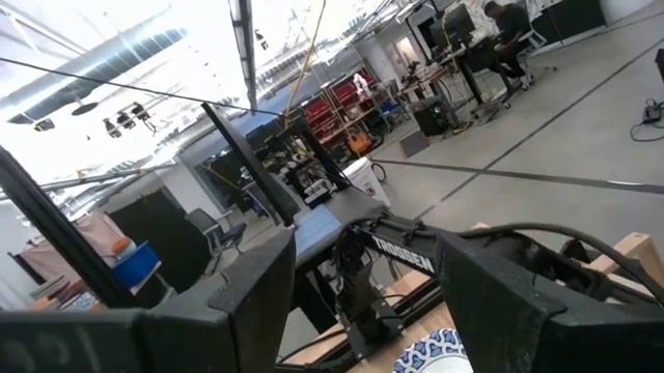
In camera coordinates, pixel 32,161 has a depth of 4.07 metres.
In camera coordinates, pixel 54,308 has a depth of 2.18 metres.
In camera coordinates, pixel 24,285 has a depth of 3.19 metres.
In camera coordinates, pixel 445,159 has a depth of 4.71 metres.
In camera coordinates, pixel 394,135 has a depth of 6.16 metres.
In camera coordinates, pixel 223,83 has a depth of 5.27 metres.
